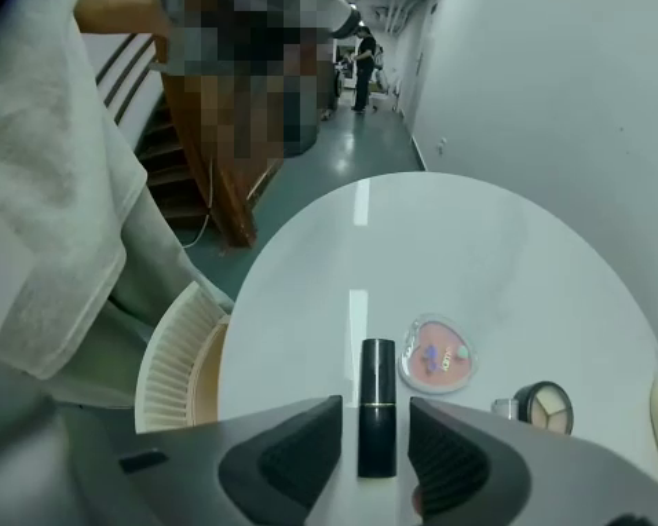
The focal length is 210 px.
Between the spot at x=401, y=130 and the spot at x=472, y=284, which is at greater depth? Answer in a sentence.

Between the spot at x=401, y=130 and the spot at x=472, y=284, the more distant from the lens is the spot at x=401, y=130.

Could you tell me how far apart the spot at x=472, y=284 and the spot at x=344, y=113 really are? Answer in a sentence.

A string stretched from the spot at x=472, y=284 to the spot at x=344, y=113 would measure 386.1 centimeters.

Depth estimate for the spot at x=372, y=262, please. Answer in a sentence.

Measured from the camera, the spot at x=372, y=262 is 18.1 centimeters away.

Depth to the spot at x=490, y=172, please. Answer in a sentence.

The distance from the camera to the spot at x=490, y=172 is 74.7 centimeters.

